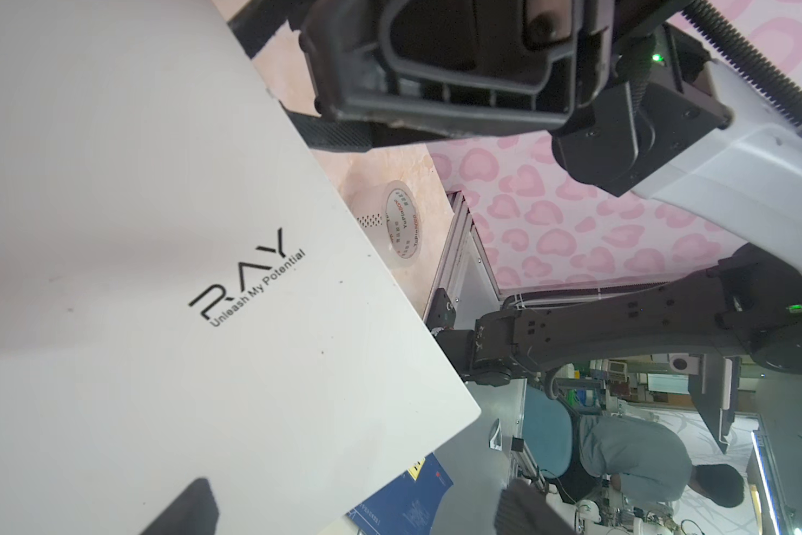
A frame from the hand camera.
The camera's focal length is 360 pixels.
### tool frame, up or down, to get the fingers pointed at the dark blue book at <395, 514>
Down.

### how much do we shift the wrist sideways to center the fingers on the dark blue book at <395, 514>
Right by 5.1cm.

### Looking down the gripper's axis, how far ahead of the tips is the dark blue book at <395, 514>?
Roughly 21.9cm.

